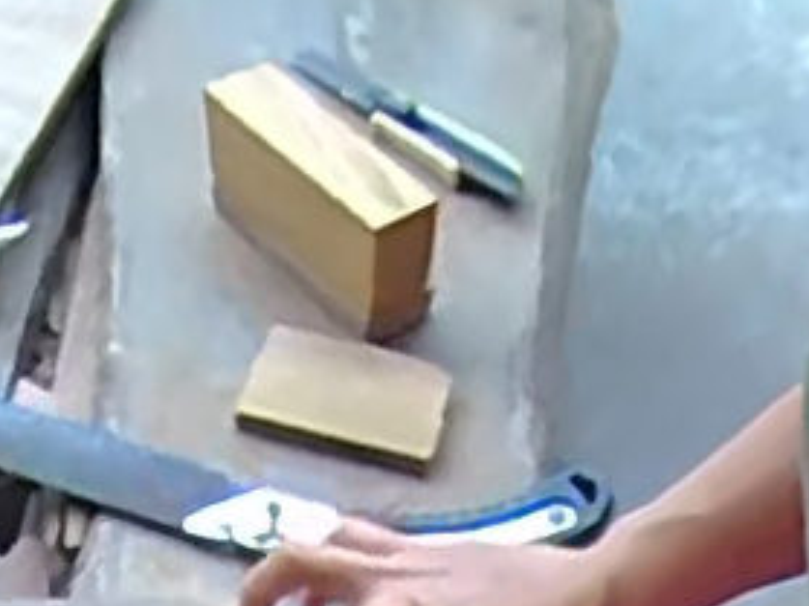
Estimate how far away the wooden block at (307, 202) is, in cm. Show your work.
Edges: (203, 92), (429, 296)
Actual size ≈ 16.2 cm
Size in the image = √((429 - 203)² + (296 - 92)²) = 304 px
Focal length ≈ 1620 px
Distance from the camera = focal length × actual size / size in the image = 1620 × 16.2 / 304 = 86.3 cm
